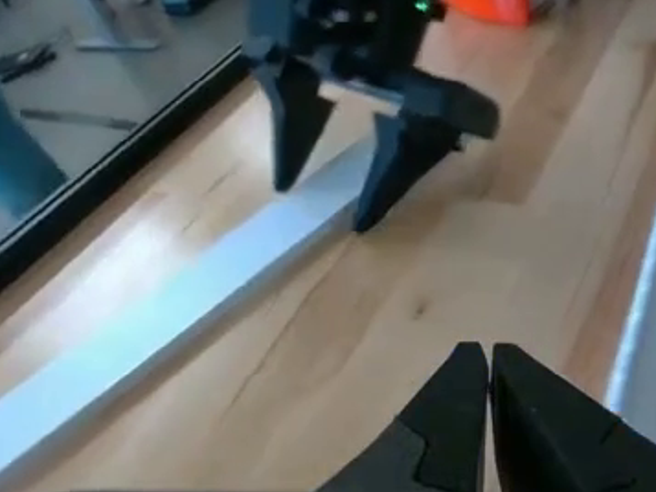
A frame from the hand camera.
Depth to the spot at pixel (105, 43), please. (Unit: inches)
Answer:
About 156.2 in.
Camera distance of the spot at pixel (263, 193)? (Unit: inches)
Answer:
About 17.1 in.
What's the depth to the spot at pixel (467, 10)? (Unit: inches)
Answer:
About 21.3 in.
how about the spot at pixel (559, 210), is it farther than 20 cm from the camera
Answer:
Yes.
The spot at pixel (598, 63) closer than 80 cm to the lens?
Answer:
Yes.
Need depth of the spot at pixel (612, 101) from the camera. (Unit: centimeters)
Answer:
About 38.3 cm.
